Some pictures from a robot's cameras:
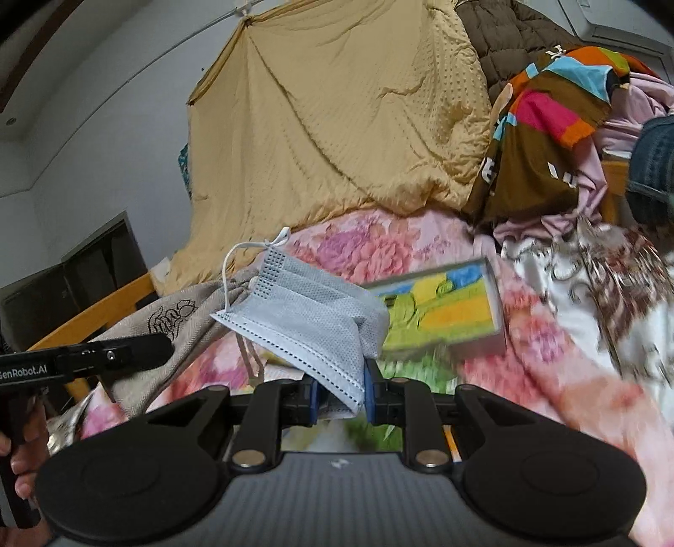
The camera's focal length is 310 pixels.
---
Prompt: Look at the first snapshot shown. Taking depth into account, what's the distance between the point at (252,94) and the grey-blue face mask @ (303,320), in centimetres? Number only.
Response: 121.3

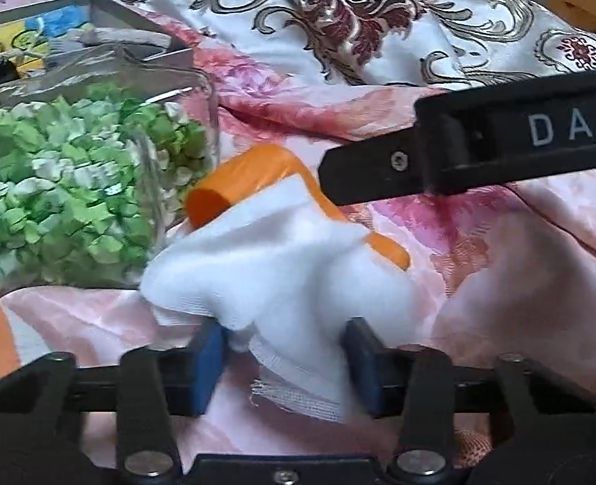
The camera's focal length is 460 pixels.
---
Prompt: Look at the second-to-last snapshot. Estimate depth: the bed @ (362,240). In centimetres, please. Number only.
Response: 77.3

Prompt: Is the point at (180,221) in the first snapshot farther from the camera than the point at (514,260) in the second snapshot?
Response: yes

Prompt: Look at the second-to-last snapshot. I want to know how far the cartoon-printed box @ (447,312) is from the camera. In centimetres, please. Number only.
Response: 48.2

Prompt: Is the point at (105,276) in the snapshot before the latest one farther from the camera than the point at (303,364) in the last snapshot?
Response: yes

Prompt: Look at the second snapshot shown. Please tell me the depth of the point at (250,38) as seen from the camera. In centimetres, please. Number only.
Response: 40.8

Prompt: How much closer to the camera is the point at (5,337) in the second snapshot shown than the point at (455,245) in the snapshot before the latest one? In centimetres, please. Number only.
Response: 55.2

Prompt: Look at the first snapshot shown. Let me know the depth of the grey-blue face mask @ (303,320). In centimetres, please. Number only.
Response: 13.8

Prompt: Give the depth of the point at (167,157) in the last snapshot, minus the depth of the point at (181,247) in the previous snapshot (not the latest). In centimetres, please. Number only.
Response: -123.8

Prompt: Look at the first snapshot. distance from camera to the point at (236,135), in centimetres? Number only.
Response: 110.7

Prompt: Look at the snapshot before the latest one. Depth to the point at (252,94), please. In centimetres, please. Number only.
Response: 100.5

